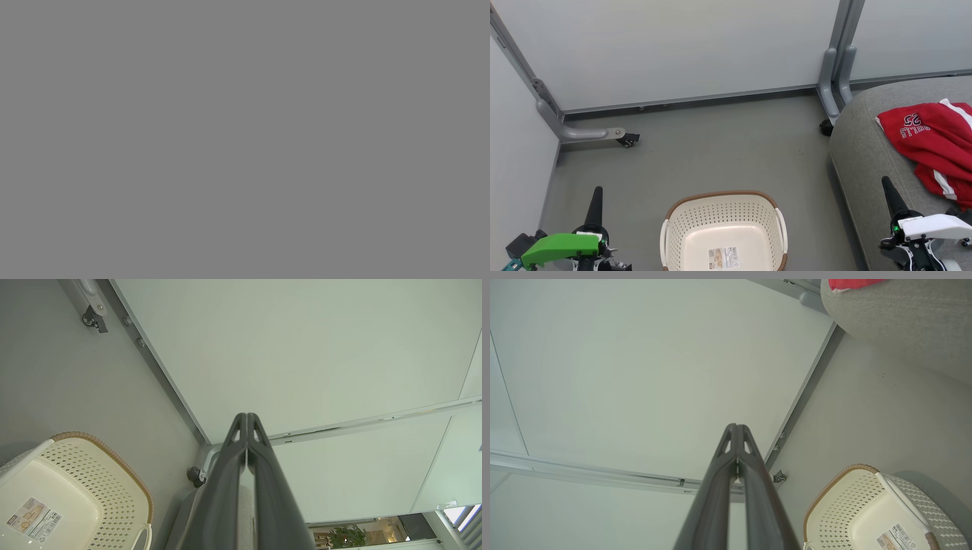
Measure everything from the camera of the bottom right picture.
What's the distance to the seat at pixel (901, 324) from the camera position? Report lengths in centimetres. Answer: 20.2 centimetres
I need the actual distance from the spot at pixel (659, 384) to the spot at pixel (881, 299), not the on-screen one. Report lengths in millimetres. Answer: 703 millimetres
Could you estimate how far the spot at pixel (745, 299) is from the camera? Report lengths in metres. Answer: 0.613 metres
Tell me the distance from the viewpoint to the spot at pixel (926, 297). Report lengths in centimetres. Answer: 16.0 centimetres
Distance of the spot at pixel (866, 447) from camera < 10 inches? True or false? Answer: false
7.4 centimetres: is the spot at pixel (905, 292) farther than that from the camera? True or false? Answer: true
